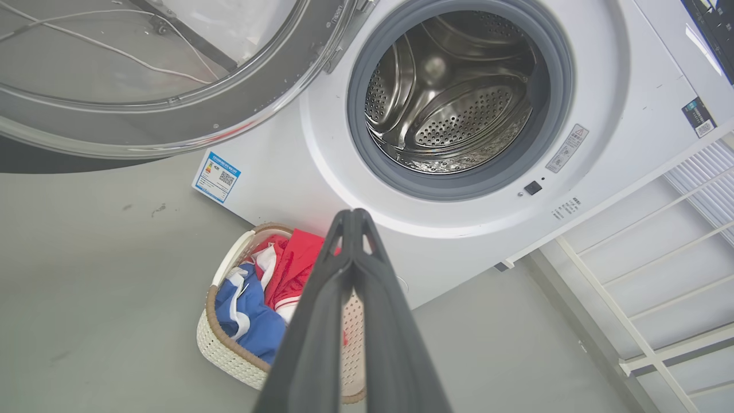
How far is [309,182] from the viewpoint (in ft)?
1.77

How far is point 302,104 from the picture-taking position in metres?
0.46

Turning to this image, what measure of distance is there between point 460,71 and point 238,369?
2.656 ft

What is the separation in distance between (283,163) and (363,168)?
0.15 meters

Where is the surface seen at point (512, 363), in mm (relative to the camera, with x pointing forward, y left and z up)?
(962, -523, -579)

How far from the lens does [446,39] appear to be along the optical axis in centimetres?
69.7

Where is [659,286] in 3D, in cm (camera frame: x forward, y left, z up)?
(142.7, -160.3, -47.7)

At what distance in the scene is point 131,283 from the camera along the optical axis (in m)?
0.45

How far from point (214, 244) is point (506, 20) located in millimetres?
653

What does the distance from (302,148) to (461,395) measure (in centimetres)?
75.8

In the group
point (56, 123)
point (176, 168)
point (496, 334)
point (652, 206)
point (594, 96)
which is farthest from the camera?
point (652, 206)

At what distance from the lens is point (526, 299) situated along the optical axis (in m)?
1.36

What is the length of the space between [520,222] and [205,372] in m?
0.60

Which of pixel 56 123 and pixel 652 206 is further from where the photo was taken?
pixel 652 206

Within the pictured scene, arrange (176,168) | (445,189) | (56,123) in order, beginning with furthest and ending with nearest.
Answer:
(176,168)
(445,189)
(56,123)

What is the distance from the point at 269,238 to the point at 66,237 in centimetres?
32.2

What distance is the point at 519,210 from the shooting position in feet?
1.72

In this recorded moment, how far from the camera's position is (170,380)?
41.0 cm

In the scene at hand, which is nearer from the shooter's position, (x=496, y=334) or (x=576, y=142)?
(x=576, y=142)

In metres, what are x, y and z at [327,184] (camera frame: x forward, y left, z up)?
(0.537, 0.069, 0.027)

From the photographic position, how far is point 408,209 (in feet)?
1.84

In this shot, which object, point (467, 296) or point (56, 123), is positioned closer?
point (56, 123)

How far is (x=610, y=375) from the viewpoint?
1382mm
